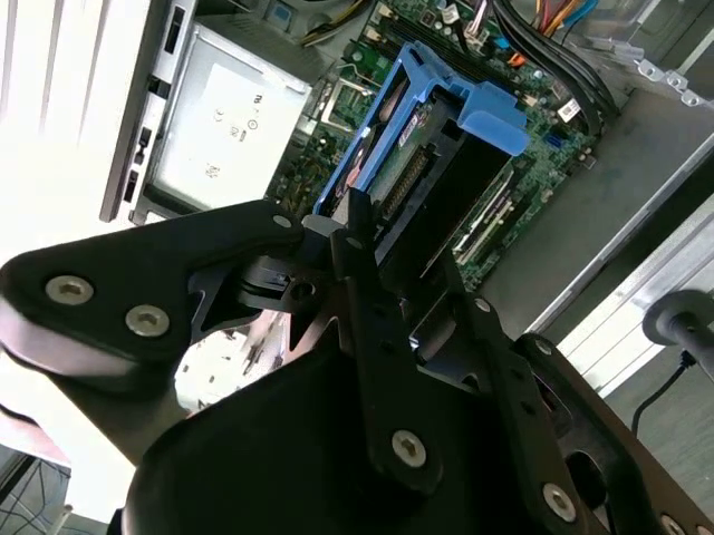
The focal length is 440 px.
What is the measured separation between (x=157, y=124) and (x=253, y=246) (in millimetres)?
236

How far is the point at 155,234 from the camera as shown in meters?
0.086

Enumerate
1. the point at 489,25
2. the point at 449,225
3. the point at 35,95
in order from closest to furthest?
1. the point at 449,225
2. the point at 489,25
3. the point at 35,95

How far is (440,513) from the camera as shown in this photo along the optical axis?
64 millimetres

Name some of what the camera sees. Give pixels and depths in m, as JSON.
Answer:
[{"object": "power supply", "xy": [234, 113], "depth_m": 0.291}, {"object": "motherboard", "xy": [334, 146], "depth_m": 0.439}]

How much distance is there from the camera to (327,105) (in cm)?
39.7

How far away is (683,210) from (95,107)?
1.731 feet

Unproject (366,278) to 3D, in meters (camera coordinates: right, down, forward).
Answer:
(0.002, 0.003, 0.102)

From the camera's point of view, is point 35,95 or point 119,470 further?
point 35,95

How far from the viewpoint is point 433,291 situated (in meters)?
0.135

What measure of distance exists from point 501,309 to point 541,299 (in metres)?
0.073

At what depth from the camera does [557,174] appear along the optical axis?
1.437ft

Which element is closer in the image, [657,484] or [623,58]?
[657,484]

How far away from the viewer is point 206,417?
0.063 meters

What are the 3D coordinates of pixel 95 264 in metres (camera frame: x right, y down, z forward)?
(-0.043, 0.000, 0.073)

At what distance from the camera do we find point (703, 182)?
0.918ft

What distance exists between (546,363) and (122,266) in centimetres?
9.8

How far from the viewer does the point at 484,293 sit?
49.1 cm
